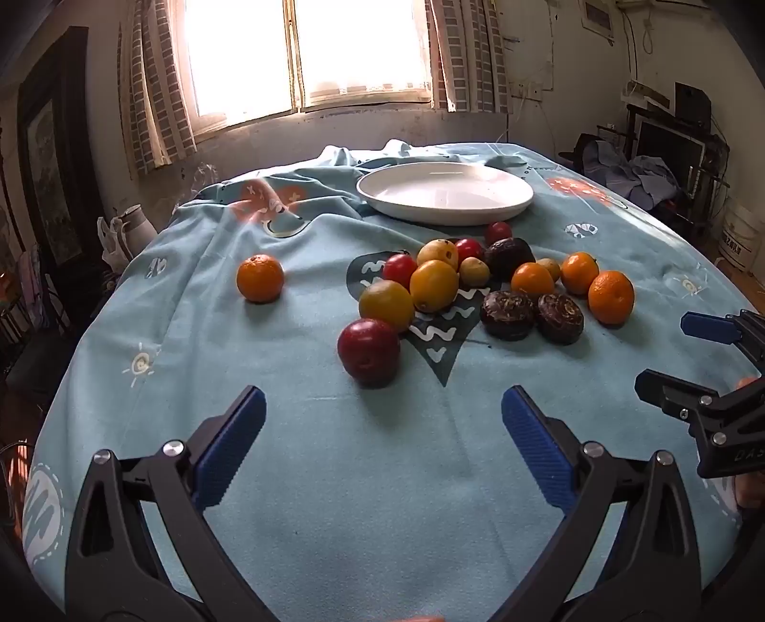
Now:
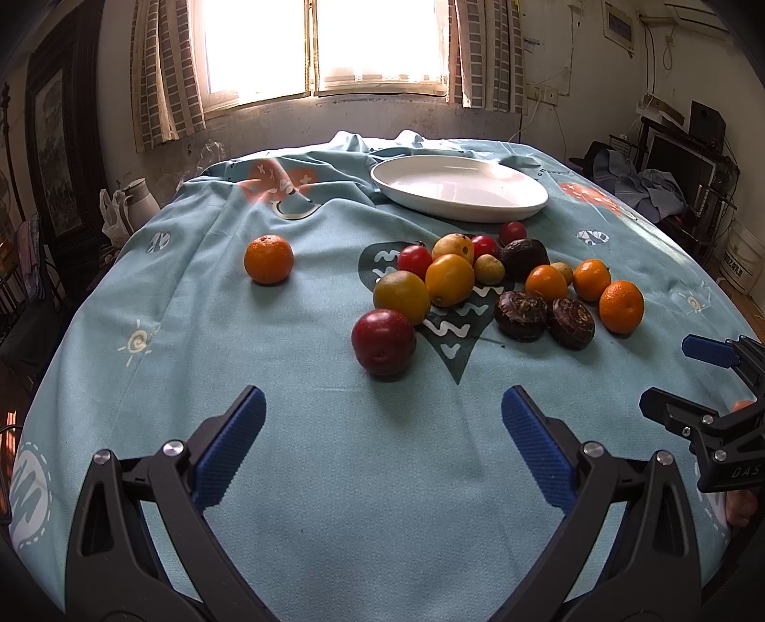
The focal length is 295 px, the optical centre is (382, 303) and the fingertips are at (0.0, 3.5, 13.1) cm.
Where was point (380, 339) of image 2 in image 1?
[364, 347]
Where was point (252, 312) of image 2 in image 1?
[247, 329]
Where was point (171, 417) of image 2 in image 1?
[175, 432]
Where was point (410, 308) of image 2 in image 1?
[394, 315]
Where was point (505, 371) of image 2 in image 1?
[492, 370]
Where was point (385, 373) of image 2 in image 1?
[373, 380]
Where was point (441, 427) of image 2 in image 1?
[429, 428]
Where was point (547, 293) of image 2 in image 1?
[532, 290]
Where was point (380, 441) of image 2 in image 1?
[370, 445]
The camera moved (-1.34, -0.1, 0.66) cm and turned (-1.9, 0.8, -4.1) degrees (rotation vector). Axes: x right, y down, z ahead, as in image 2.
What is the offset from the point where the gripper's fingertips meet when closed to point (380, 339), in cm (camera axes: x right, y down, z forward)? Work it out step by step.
Same point in image 1: (364, 347)
Lens distortion: small
With the camera's turn undone = (364, 347) rotated by (1.9, -0.8, 4.1) degrees = (357, 336)
Parallax in x = 357 - 380 = -23 px
Pixels from centre = 357 - 382 = -25 px
Depth = (focal length * move right - pixels from centre * move ahead) / parallax = (295 * (-1.34) - (-25) * 0.66) / (-23) = (-395.3 - (-16.5)) / (-23) = -378.8 / (-23) = 16.5 cm
Right of the camera = (x - centre x) * depth / focal length = (380 - 382) * 16.5 / 295 = -0.1 cm
Down from the camera = (y - centre y) * depth / focal length = (339 - 303) * 16.5 / 295 = 2.0 cm
From the fingertips = (right, down, depth) - fingertips = (-0.1, 2.0, 16.5) - (0.0, 3.5, 13.1) = (-0.1, -1.5, 3.4) cm
Between the fingers? no
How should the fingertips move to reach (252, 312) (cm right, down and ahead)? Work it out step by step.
Same point in image 1: (247, 329)
Lens distortion: too large to triangulate
Depth by eye ~ 22.0 cm
Right of the camera ~ -10.4 cm
Down from the camera ~ 0.7 cm
From the fingertips = (right, down, depth) - fingertips = (-10.4, 0.7, 22.0) - (0.0, 3.5, 13.1) = (-10.4, -2.8, 8.9) cm
Between the fingers? no
